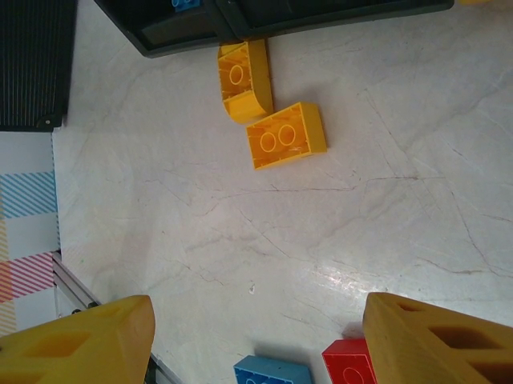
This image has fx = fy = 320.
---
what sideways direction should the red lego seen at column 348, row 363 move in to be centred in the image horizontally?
Left

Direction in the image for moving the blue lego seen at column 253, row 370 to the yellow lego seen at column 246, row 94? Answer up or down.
Up

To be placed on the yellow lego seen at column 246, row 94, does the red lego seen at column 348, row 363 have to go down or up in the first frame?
Up

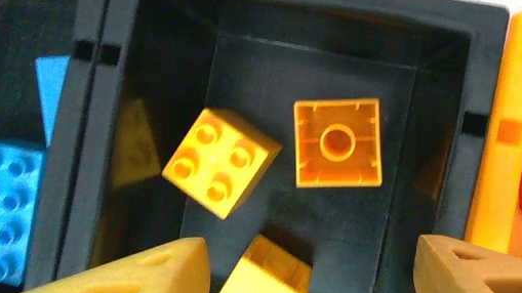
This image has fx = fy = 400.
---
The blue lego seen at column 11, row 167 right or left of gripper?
Left

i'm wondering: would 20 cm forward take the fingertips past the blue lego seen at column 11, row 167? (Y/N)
Y

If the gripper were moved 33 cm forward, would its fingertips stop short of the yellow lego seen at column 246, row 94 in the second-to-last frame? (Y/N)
N

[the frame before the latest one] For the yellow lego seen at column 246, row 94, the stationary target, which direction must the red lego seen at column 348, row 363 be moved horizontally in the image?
Left

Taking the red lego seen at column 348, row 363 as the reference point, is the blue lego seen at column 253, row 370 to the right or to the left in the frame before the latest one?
Left

